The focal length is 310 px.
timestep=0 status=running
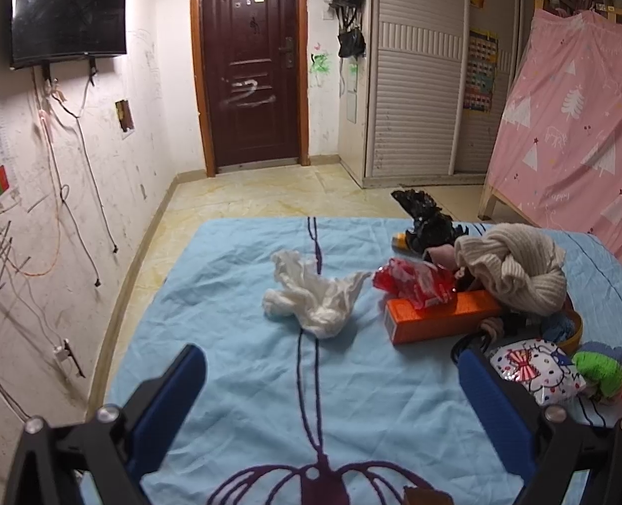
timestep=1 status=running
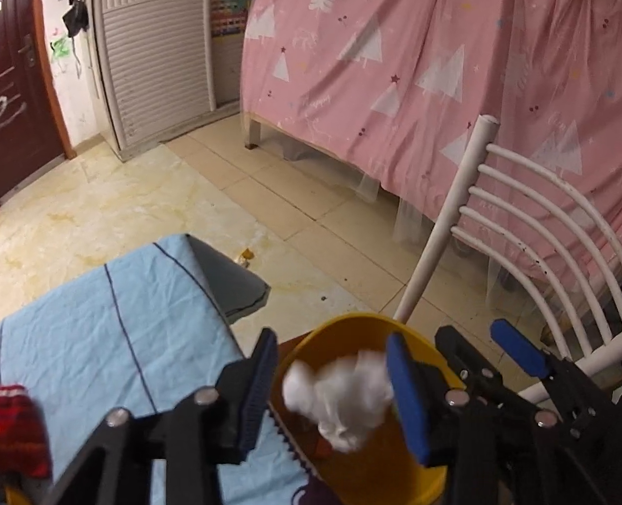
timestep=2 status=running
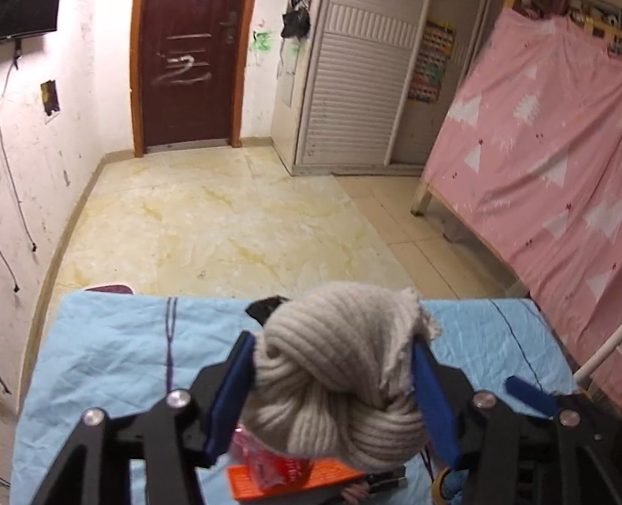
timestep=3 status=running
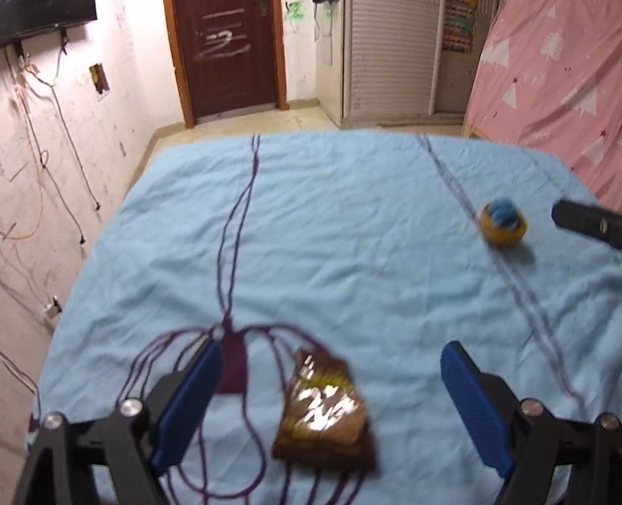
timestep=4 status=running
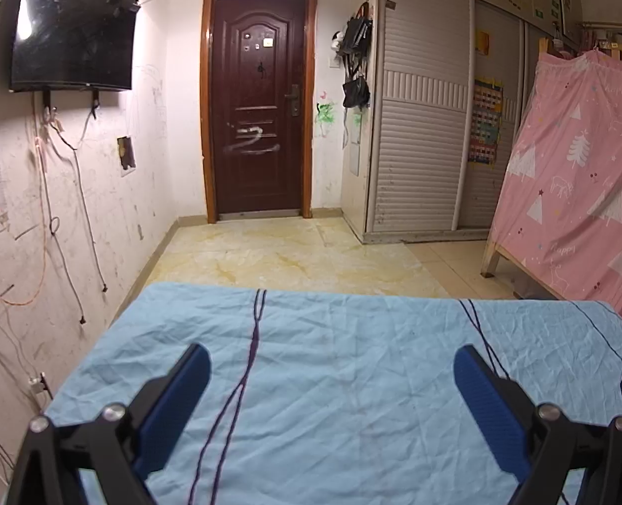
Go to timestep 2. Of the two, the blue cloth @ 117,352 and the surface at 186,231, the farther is the surface at 186,231.
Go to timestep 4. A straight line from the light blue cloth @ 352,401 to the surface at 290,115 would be 247.1 cm long.
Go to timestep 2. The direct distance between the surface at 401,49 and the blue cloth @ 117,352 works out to 222.2 cm.
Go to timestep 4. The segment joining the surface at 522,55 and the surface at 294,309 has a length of 280.4 cm.
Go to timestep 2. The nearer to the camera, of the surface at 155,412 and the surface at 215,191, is the surface at 155,412.
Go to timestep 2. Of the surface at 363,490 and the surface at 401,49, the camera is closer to the surface at 363,490.
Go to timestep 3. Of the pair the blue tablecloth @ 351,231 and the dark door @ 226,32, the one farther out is the dark door.
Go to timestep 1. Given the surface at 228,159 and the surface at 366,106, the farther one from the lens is the surface at 228,159.
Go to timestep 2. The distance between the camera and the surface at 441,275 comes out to 153.8 cm.
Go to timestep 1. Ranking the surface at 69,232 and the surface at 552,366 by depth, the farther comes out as the surface at 69,232.
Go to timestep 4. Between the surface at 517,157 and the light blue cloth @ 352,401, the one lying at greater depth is the surface at 517,157.
